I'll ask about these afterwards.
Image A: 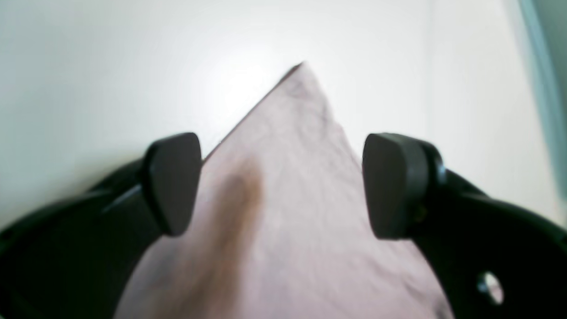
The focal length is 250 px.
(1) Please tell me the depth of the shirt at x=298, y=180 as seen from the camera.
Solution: 8.2 inches
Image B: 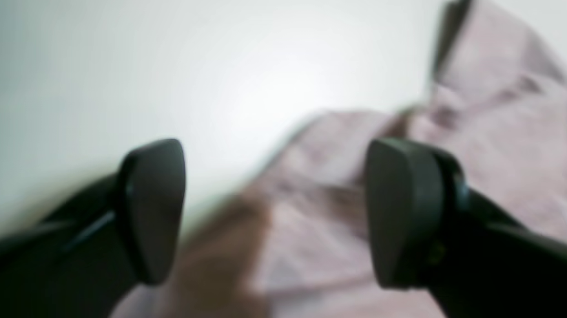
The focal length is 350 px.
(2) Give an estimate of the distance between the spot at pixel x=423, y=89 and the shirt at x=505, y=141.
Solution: 2.9 inches
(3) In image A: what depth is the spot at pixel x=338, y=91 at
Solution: 8.9 inches
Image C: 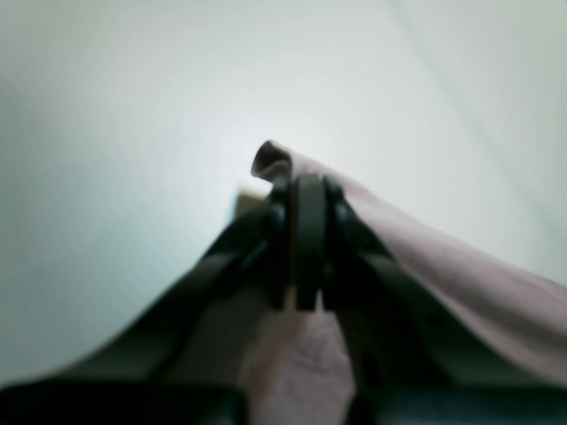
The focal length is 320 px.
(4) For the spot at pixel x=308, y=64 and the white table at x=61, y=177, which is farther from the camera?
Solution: the spot at pixel x=308, y=64
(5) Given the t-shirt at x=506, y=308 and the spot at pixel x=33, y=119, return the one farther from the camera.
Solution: the t-shirt at x=506, y=308
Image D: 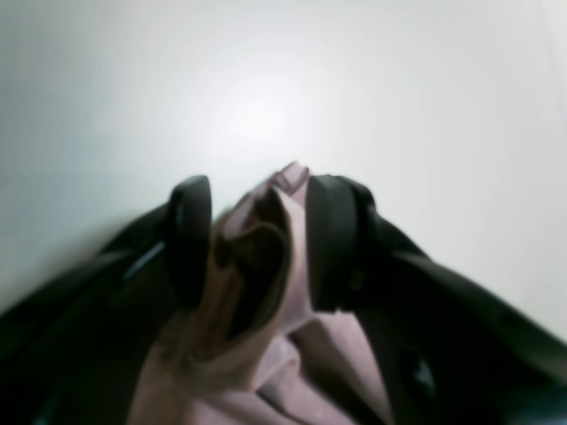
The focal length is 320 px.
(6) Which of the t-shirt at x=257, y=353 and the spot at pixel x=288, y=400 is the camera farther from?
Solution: the spot at pixel x=288, y=400
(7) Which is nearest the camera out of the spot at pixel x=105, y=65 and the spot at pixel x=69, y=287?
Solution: the spot at pixel x=69, y=287
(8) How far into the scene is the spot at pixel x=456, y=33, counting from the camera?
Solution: 9.9 inches
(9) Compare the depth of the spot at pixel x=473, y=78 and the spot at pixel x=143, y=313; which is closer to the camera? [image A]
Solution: the spot at pixel x=143, y=313
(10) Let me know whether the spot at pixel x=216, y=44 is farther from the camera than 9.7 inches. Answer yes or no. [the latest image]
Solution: no
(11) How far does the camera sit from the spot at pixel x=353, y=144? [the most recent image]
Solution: 7.6 inches
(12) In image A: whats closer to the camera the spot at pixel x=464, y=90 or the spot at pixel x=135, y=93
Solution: the spot at pixel x=135, y=93
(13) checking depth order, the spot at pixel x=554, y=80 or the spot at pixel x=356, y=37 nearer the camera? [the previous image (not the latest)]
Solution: the spot at pixel x=356, y=37
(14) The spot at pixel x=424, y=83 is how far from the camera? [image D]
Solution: 9.0 inches
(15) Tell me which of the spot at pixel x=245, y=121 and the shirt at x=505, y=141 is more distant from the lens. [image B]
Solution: the shirt at x=505, y=141
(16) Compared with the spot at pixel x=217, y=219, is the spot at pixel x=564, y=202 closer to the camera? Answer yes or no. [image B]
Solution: no
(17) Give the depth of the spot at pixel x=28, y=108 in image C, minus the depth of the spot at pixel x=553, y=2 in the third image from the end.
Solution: -3.4 inches
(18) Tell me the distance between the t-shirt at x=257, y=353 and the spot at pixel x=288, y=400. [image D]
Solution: 1.9 inches
